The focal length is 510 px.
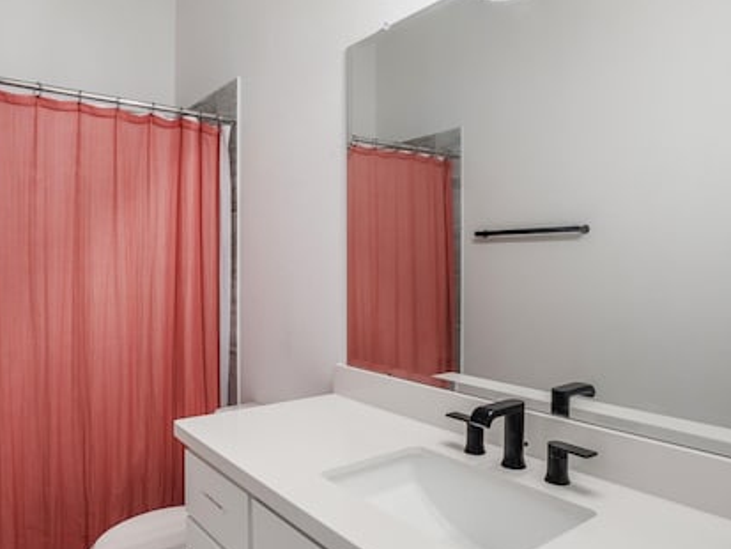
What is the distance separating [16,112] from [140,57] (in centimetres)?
105

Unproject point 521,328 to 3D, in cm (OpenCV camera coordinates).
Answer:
(34, 12, 116)

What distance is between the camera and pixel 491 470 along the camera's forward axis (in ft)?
3.42

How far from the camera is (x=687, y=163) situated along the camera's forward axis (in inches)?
35.8

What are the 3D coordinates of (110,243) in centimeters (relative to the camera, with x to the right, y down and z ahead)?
(-95, -12, 180)

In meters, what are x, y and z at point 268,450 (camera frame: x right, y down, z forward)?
(-0.21, 0.38, 1.10)

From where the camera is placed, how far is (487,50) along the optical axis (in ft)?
3.94

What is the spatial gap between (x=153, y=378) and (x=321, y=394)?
0.71 metres

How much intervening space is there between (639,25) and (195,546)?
1.44m

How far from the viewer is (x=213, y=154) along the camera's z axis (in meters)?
2.05

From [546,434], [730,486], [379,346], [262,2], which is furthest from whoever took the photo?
[262,2]

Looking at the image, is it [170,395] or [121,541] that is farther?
[170,395]

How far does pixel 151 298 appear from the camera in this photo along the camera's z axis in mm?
1901

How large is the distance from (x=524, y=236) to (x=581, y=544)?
61cm

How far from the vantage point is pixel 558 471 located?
38.2 inches

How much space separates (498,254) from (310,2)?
1.08 meters

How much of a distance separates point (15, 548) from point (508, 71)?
2.10 metres

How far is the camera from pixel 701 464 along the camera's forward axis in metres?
0.89

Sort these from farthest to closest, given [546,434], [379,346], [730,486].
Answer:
[379,346] > [546,434] > [730,486]

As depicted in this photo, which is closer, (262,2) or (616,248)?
(616,248)

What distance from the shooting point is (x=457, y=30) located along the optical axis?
49.3 inches

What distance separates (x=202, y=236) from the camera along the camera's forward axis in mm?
2016

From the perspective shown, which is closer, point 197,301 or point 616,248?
point 616,248
